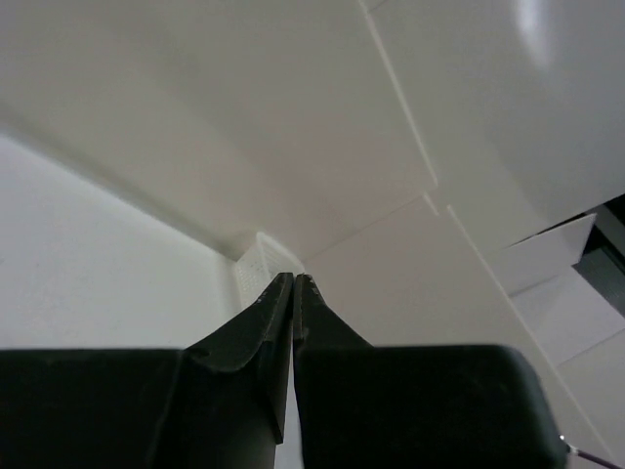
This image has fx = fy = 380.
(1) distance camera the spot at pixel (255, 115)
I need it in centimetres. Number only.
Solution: 67.6
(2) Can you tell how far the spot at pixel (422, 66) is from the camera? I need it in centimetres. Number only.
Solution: 68.8
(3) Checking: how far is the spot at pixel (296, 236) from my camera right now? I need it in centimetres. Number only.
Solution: 102.2
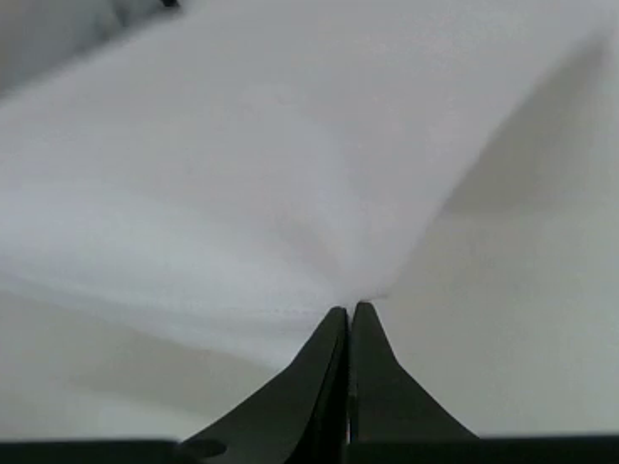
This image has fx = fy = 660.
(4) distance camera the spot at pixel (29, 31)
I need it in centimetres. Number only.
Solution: 76.6
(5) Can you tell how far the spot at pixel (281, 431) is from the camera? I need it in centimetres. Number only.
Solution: 8.2
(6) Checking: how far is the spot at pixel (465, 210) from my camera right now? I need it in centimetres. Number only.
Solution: 43.7
